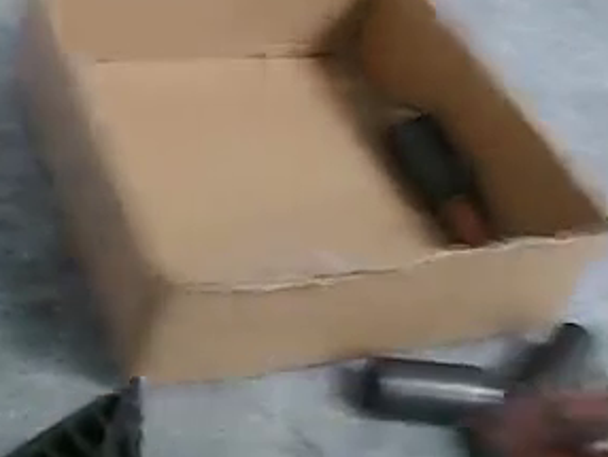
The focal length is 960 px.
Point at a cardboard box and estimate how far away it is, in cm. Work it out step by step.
Position in the image: (251, 241)
Edge pixels: (54, 177), (514, 106)
Apparent size = sqrt((514 - 54)**2 + (177 - 106)**2) = 465 px
Physical size ~ 13.7 cm
Distance from the camera = focal length * physical size / apparent size = 960 * 13.7 / 465 = 28.3 cm
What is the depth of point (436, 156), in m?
0.291
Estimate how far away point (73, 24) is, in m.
0.298
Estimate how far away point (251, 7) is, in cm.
31.7
